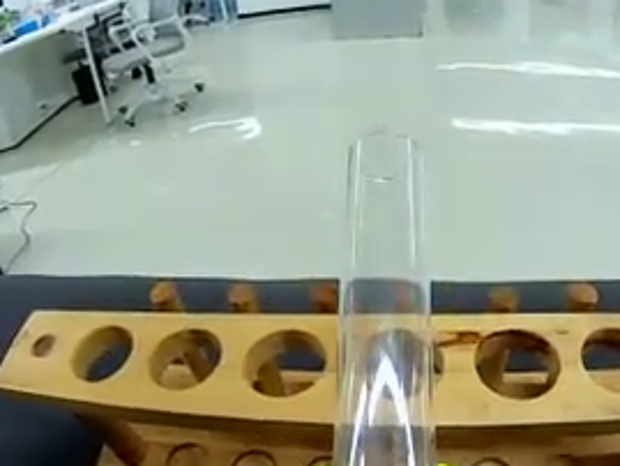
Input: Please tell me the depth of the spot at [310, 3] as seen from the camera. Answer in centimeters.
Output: Depth: 445.7 cm.
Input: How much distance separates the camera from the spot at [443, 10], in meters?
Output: Roughly 3.960 m from the viewpoint.
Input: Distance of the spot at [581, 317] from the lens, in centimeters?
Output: It's roughly 11.7 cm from the lens.
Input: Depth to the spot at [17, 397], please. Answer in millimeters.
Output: The camera is 133 mm from the spot at [17, 397].
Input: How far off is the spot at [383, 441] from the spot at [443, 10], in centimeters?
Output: Straight line: 452.7 cm.
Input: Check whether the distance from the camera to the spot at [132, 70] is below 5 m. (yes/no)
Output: yes
